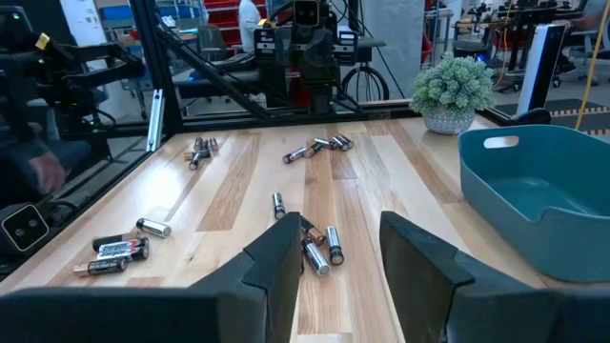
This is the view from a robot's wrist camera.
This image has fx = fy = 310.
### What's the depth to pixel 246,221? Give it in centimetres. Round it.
Roughly 40 cm.

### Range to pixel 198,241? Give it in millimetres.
Roughly 366 mm.

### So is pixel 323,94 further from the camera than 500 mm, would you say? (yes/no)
Yes.

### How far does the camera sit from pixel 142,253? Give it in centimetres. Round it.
Roughly 34 cm.

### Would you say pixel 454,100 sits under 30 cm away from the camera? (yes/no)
No.

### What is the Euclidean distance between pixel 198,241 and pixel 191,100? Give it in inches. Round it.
Roughly 34 in.

